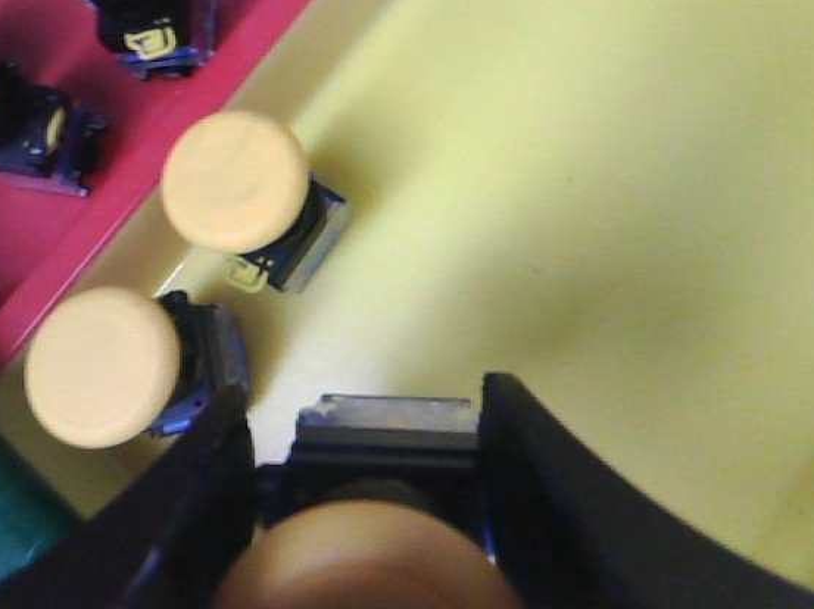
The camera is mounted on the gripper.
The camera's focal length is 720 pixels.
the yellow button located at [234, 186] width, estimated: 1.5in
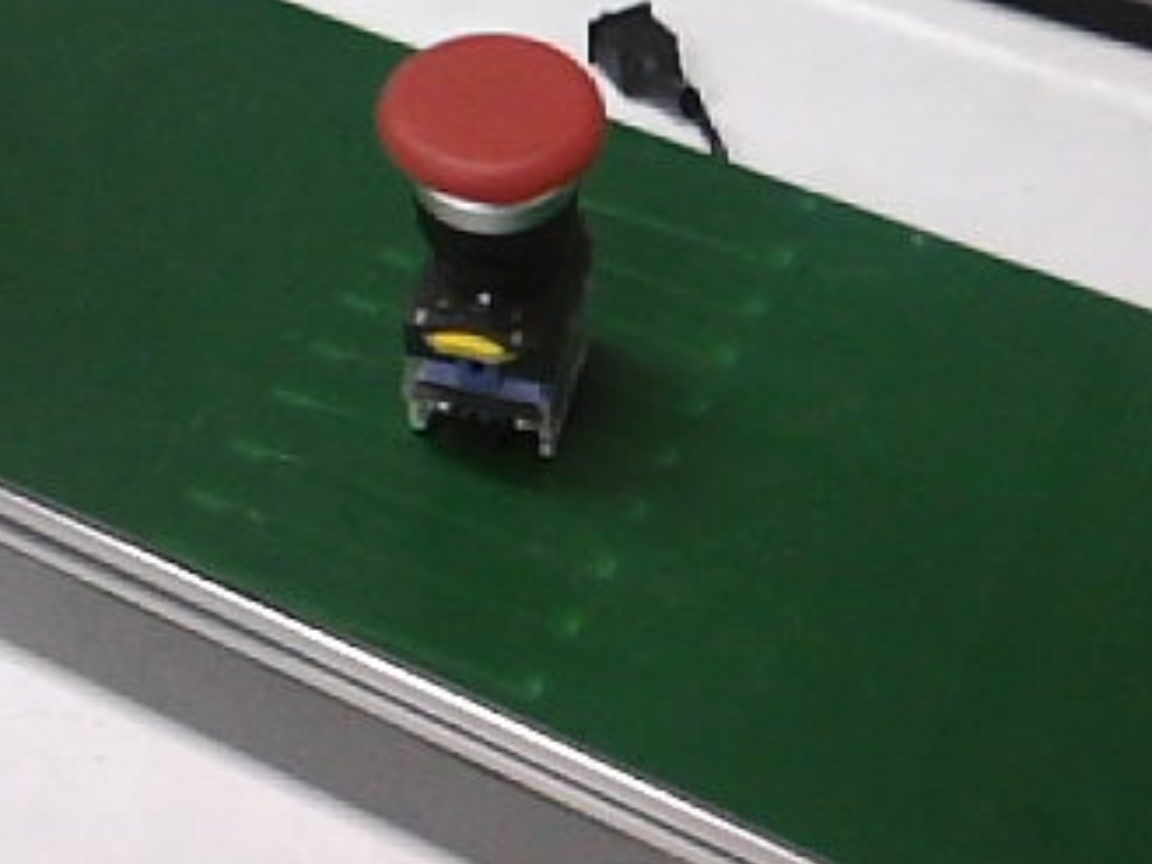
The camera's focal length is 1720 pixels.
the red button width, estimated: 1.4in
